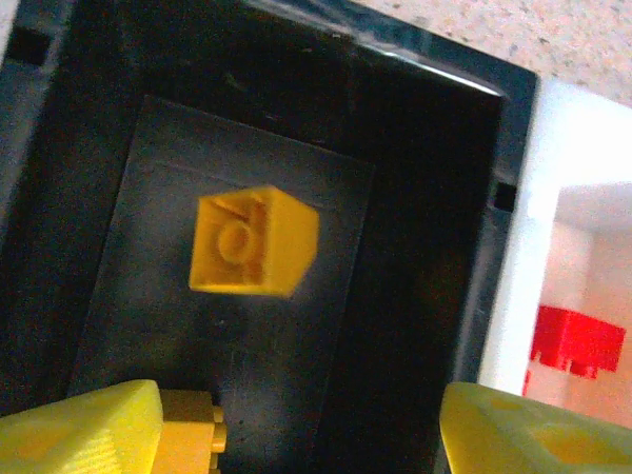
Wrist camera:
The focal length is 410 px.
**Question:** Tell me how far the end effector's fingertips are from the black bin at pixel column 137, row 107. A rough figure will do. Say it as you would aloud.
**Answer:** twelve centimetres

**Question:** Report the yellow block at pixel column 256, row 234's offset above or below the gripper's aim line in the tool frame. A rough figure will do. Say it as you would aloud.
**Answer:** two centimetres up

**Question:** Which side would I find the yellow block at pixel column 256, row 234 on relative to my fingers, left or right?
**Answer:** left

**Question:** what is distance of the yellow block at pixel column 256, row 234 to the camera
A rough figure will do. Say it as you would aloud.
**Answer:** twelve centimetres

